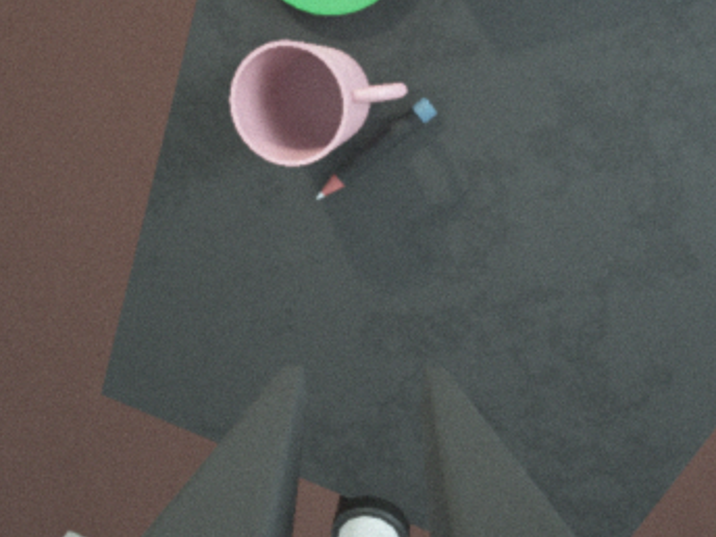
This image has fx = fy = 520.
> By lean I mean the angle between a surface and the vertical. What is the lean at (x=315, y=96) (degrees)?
90
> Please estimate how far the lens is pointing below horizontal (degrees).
67
